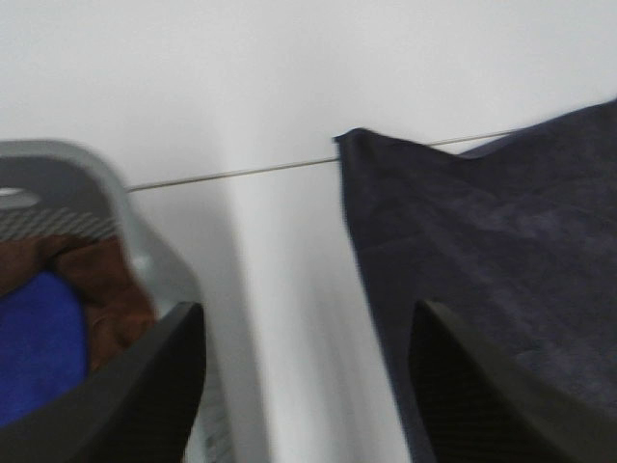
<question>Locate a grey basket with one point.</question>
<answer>(x=117, y=202)</answer>
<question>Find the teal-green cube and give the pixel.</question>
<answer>I can't tell, because I don't see any teal-green cube.</answer>
